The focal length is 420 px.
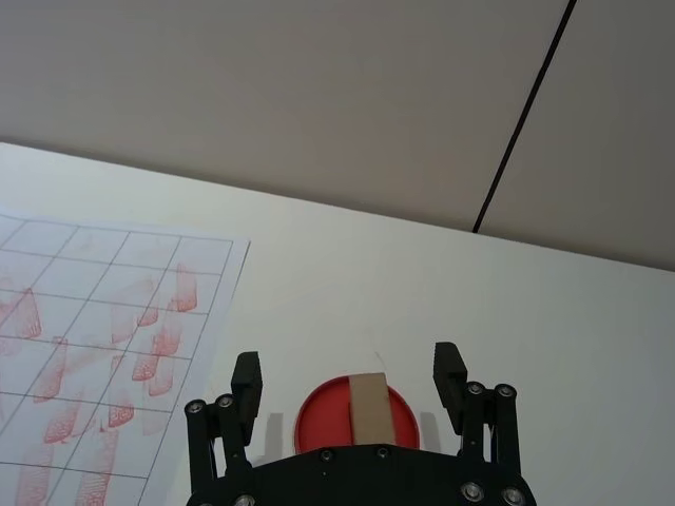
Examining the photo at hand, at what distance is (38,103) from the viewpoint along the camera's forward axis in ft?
1.167

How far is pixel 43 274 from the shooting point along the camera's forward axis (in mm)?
280

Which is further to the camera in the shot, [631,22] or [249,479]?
[631,22]

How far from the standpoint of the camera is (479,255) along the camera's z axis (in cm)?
34.5

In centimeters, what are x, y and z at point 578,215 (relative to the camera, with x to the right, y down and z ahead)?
(20.8, -3.3, 35.8)

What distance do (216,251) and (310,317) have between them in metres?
0.090

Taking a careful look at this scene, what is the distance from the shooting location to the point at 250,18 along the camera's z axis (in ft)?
0.967

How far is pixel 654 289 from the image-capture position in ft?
1.136

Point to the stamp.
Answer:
(369, 407)

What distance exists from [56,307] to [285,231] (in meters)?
0.165

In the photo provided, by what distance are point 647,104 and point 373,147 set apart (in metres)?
0.201

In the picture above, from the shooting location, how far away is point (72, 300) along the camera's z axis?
0.269 meters

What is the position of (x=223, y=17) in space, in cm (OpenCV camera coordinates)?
(-8.4, -17.0, 29.7)

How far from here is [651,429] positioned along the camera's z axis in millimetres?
261

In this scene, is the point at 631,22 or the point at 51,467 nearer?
the point at 51,467

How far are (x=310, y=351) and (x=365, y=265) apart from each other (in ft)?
0.286

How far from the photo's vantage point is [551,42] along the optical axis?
28.1 centimetres

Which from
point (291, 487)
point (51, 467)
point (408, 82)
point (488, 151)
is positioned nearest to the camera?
point (291, 487)
